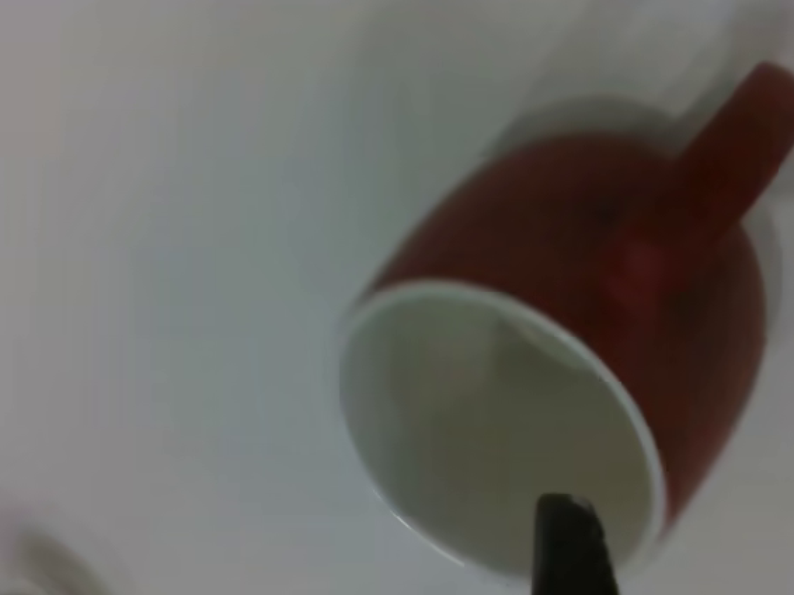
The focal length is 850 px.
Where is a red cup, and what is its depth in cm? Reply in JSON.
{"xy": [511, 296], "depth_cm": 16.0}
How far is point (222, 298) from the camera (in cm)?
30.5
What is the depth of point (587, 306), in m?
0.159
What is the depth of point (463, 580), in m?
0.327
